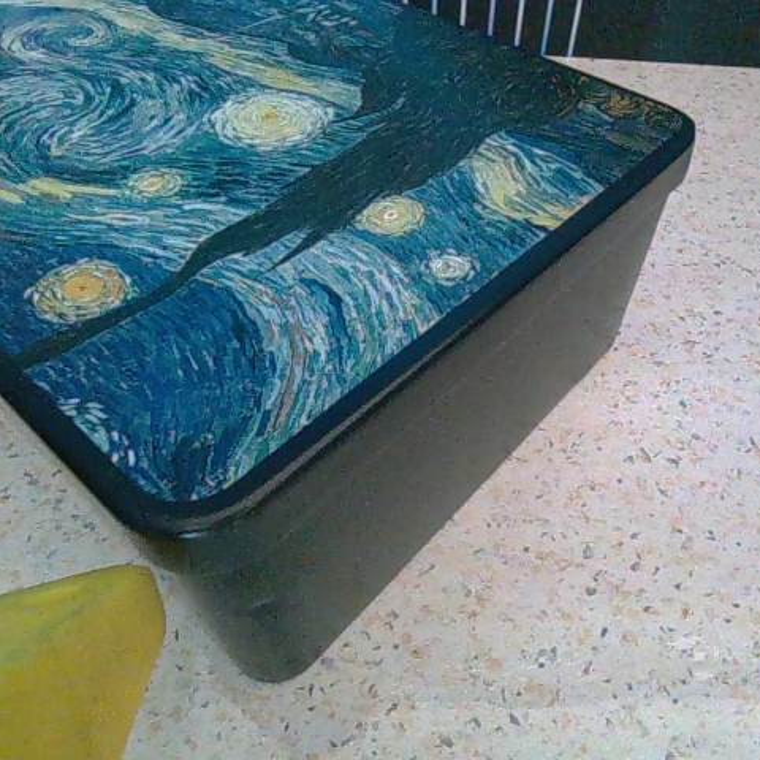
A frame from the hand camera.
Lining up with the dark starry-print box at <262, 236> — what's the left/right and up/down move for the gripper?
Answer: left: 4.3 cm, up: 4.1 cm
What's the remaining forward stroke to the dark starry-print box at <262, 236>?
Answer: about 6.2 cm
